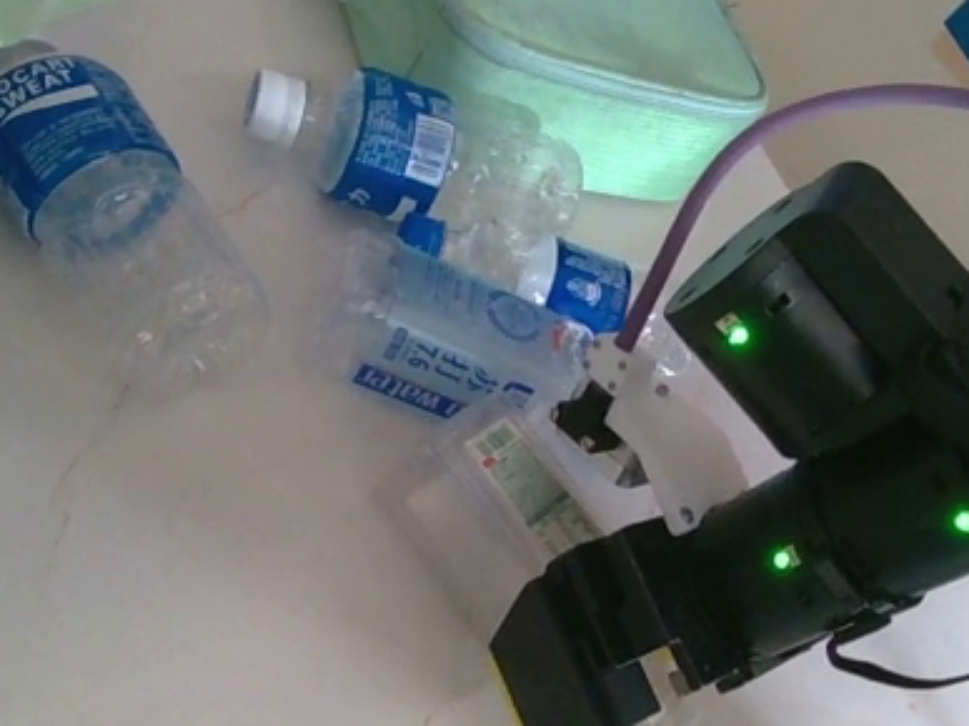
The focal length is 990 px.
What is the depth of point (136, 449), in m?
0.381
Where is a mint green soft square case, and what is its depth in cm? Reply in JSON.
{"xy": [584, 16], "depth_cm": 51.5}
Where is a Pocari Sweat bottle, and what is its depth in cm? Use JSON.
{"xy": [96, 186], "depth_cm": 35.9}
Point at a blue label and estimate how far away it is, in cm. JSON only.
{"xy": [51, 116], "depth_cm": 35.5}
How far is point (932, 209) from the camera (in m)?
0.727
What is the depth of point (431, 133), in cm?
45.6
